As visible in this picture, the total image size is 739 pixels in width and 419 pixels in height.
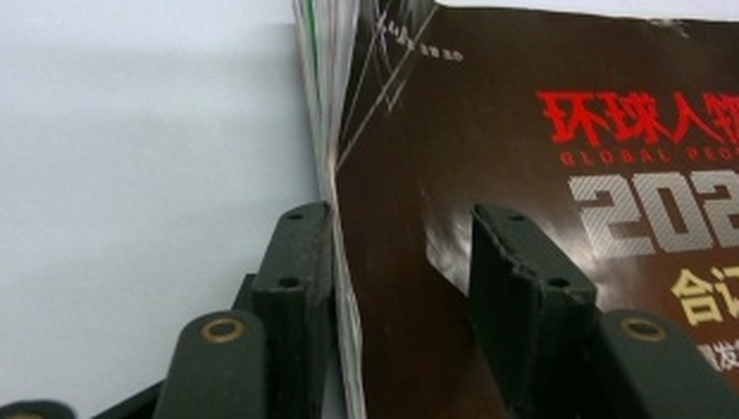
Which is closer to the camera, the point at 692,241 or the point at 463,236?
the point at 463,236

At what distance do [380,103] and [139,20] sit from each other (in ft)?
0.222

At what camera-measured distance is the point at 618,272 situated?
0.115m

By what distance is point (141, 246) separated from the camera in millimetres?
102

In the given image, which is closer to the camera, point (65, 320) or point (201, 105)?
point (65, 320)

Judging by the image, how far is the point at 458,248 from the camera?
0.328ft

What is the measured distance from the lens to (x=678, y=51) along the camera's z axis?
169 mm

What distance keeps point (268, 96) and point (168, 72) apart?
24 millimetres

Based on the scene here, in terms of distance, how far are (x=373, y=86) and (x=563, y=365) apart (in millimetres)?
61

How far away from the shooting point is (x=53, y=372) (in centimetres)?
8.9

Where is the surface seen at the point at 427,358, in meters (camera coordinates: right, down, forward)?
(0.010, 0.026, 0.090)

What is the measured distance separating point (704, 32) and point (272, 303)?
18.3 centimetres

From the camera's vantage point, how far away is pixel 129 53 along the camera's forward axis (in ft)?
0.398

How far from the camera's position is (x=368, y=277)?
9.2 cm

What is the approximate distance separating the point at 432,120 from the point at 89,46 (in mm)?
82

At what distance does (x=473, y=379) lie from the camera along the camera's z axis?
0.090m

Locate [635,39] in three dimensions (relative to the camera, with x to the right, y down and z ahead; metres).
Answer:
(0.085, -0.055, 0.166)

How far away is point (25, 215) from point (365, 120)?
69 mm

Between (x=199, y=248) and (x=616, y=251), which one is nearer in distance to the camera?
(x=199, y=248)

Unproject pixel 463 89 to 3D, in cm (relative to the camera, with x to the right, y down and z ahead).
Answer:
(2.3, -2.9, 12.7)

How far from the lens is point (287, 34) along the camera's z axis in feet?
0.446
